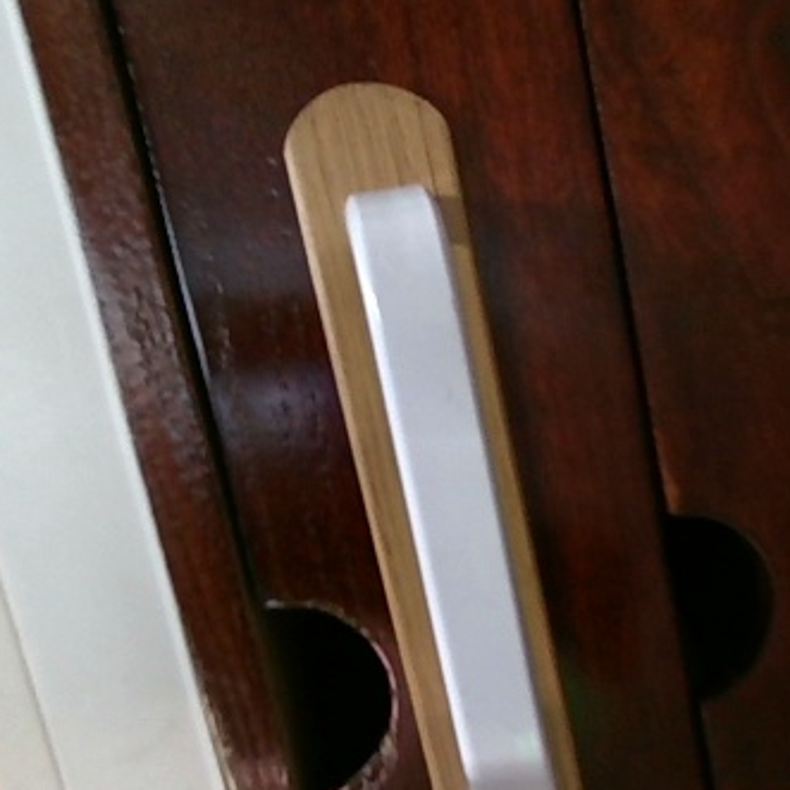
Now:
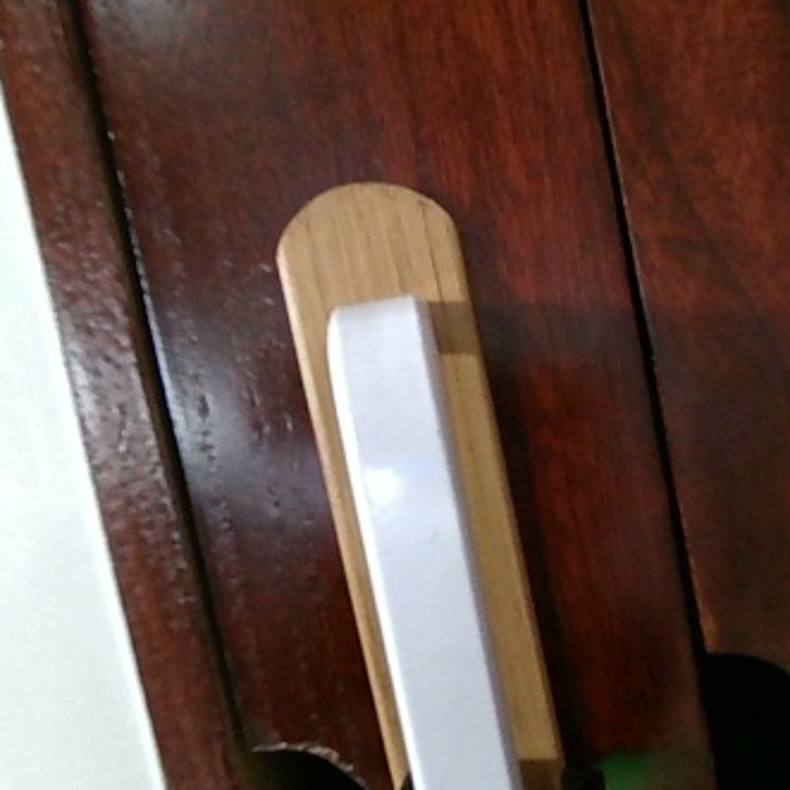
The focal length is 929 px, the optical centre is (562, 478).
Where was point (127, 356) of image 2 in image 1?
[142, 242]
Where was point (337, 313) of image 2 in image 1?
[353, 199]
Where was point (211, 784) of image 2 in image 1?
[227, 638]
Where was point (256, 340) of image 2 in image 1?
[264, 228]
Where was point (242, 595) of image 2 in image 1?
[253, 466]
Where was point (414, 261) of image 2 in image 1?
[411, 158]
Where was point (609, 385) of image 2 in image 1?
[585, 276]
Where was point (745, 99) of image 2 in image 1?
[707, 17]
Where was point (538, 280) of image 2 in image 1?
[522, 179]
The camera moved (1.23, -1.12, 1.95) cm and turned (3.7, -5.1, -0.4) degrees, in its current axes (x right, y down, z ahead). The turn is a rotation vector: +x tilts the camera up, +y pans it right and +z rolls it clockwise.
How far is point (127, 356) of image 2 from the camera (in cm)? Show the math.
Same point in image 1: (142, 242)
Lens distortion: small
Without the rotation = (142, 242) rotated by (-3.7, 5.1, 0.4) degrees = (244, 309)
Shift in x = 244 - 127 = 117 px
Pixels from centre = 244 - 562 = -318 px
Depth = (focal length · move right - pixels from centre · move ahead) / shift = (929 · 1.23 - (-318) · 1.95) / 117 = (1142.67 - (-620.1)) / 117 = 1762.77 / 117 = 15.1 cm
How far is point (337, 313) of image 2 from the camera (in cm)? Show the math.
Same point in image 1: (353, 199)
Lens distortion: small
Without the rotation = (353, 199) rotated by (-3.7, 5.1, 0.4) degrees = (443, 266)
Shift in x = 443 - 337 = 106 px
Pixels from centre = 443 - 562 = -119 px
Depth = (focal length · move right - pixels from centre · move ahead) / shift = (929 · 1.23 - (-119) · 1.95) / 106 = (1142.67 - (-232.05)) / 106 = 1374.72 / 106 = 13.0 cm
